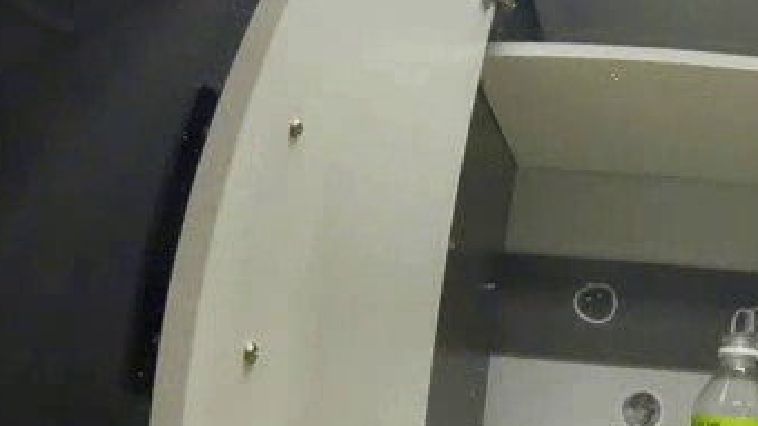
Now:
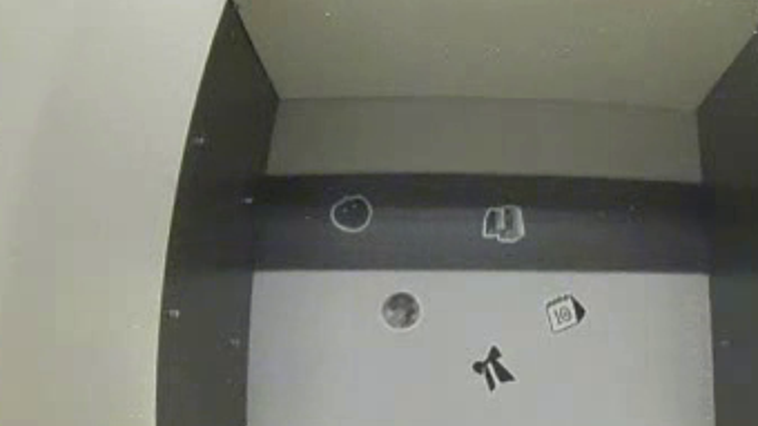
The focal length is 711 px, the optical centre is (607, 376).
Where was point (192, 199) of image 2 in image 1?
[452, 295]
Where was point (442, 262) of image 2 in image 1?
[686, 362]
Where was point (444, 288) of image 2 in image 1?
[686, 390]
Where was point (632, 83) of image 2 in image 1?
out of view
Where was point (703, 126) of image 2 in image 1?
out of view
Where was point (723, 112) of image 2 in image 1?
out of view
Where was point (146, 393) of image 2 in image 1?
out of view
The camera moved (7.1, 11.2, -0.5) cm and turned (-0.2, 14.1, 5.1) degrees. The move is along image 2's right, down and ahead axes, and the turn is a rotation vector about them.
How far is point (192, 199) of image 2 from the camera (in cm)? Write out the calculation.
Match in image 1: (452, 295)
Lens distortion: too large to triangulate
Depth ≈ 45.9 cm
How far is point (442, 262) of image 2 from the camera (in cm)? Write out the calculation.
Match in image 1: (686, 362)
Lens distortion: too large to triangulate
Depth ≈ 68.0 cm
